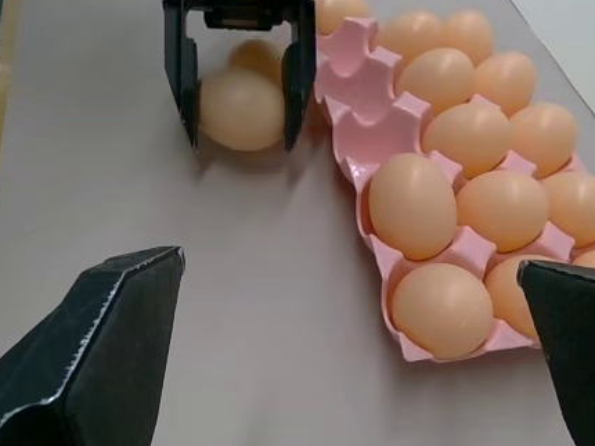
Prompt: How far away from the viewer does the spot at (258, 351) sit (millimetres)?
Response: about 233 mm

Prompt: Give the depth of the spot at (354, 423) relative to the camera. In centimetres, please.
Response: about 21.9 cm

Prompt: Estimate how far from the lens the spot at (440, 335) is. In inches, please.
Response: about 8.2 in

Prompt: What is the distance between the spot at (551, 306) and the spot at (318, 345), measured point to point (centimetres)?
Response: about 15.8 cm

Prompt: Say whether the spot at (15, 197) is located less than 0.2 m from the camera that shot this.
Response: nope

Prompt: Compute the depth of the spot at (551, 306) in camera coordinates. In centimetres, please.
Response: about 9.1 cm

